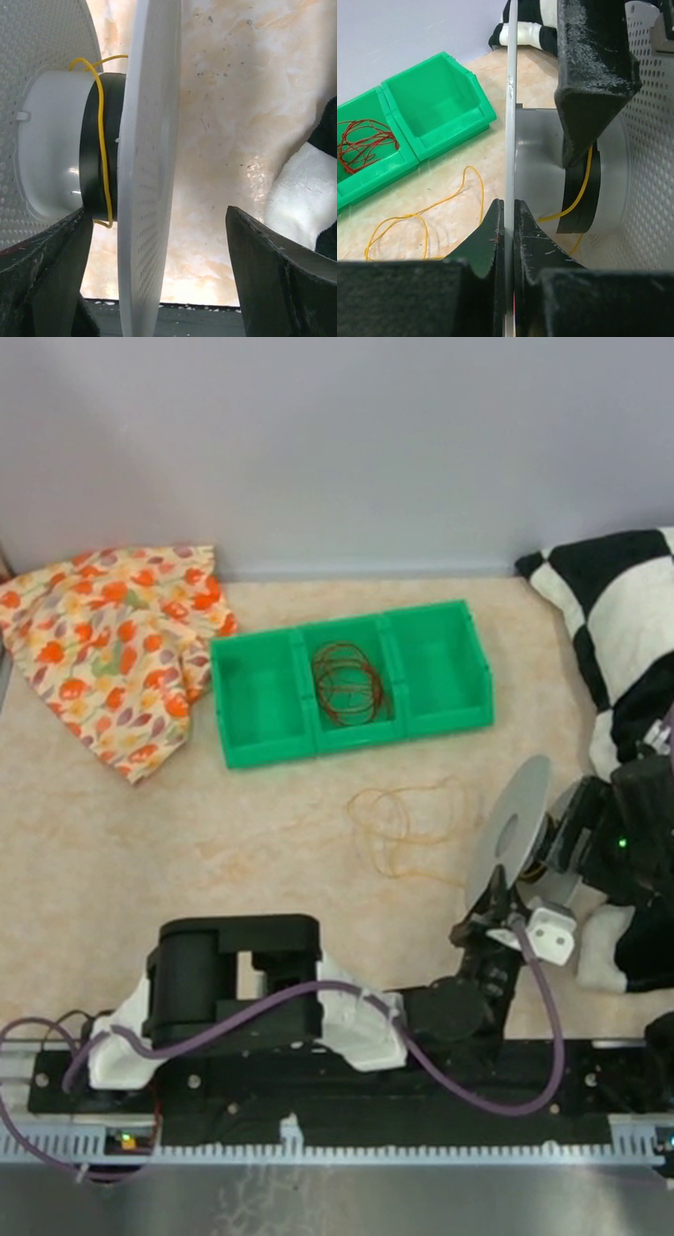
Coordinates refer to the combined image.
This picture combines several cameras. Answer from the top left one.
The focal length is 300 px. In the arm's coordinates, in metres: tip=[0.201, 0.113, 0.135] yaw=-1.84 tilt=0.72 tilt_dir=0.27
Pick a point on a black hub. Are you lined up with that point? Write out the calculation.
Black hub: at (93, 176)
Going straight down, the gripper lands at: (220, 159)
Error right in the picture: about -0.021 m
Error up in the picture: about 0.021 m, ignoring height (the point only appears below the landing spot because of the viewpoint)
Picture right, in the arm's axes = (cos(yaw), sin(yaw)) = (cos(-1.84), sin(-1.84)) = (-0.266, -0.964)
Picture up, in the arm's axes = (-sin(yaw), cos(yaw)) = (0.964, -0.266)
Move = error right * picture right + error up * picture up = -0.021 * (-0.266, -0.964) + 0.021 * (0.964, -0.266) = (0.026, 0.015) m
New position = tip + move = (0.201, 0.113) + (0.026, 0.015) = (0.227, 0.128) m
Distance to move = sqrt(0.026^2 + 0.015^2) = 0.030 m
Lined up (within 0.02 m)? 0.030 >= 0.02, so no
